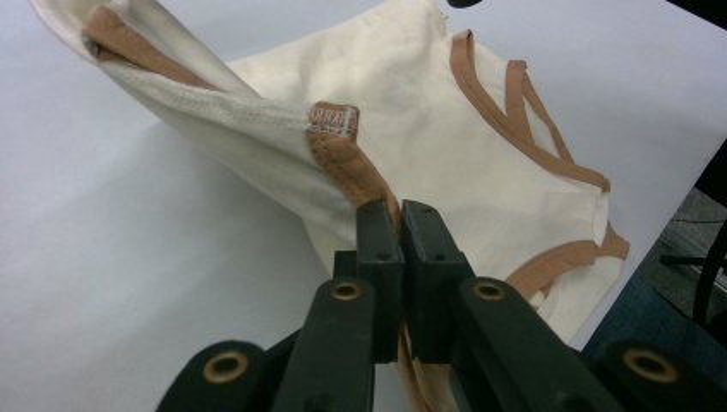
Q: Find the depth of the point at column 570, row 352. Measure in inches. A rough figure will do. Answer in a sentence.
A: In camera coordinates, the point at column 570, row 352 has a depth of 2 inches.
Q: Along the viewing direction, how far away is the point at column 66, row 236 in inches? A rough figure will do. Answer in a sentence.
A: The range from the camera to the point at column 66, row 236 is 6 inches.
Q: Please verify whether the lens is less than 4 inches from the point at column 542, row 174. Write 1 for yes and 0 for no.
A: 0
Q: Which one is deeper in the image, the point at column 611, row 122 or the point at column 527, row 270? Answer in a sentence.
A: Between the point at column 527, row 270 and the point at column 611, row 122, the greater distance from the camera belongs to the point at column 611, row 122.
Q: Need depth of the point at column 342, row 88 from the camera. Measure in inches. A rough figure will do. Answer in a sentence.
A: The distance from the camera to the point at column 342, row 88 is 9 inches.
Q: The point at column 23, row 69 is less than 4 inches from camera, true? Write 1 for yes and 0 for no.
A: 0
